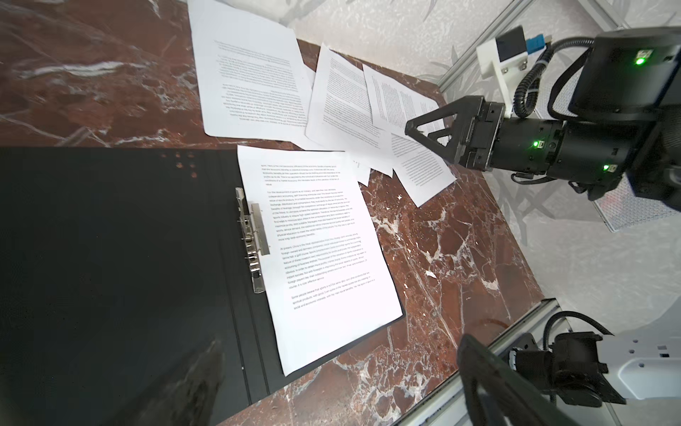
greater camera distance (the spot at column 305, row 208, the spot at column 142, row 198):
the spot at column 305, row 208
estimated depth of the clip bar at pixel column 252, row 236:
0.32 m
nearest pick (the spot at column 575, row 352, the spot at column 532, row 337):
the spot at column 575, row 352
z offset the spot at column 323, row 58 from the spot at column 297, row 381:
0.28 m
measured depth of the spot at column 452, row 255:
0.52 m
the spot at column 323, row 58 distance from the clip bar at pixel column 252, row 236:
0.46 m
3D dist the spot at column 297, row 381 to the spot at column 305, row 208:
0.22 m
